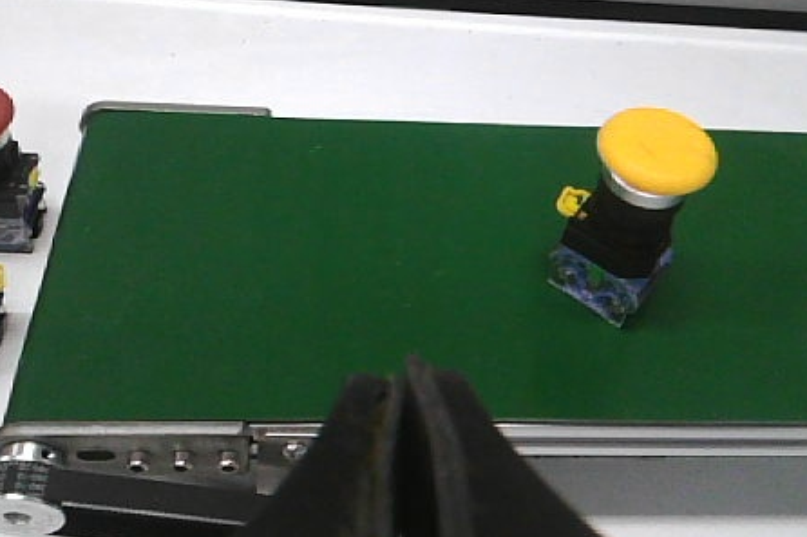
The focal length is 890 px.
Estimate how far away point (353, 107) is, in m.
0.499
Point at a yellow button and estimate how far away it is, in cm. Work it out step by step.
Location: (655, 149)
Endpoints: (599, 151), (715, 151)
Size in the image = 715 - 599 = 116 px
Actual size ~ 3.6 cm
Depth = focal length * actual size / size in the image = 890 * 3.6 / 116 = 27.6 cm
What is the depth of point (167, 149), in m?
0.368
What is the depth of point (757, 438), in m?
0.308
